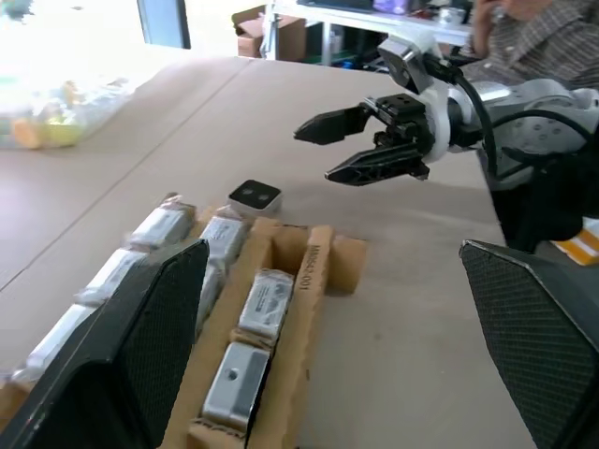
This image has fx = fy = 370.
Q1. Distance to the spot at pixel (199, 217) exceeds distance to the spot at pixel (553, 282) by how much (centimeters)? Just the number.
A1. 21.8

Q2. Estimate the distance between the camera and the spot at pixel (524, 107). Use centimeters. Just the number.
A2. 30.8

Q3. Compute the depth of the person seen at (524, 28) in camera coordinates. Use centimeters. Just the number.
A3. 86.2

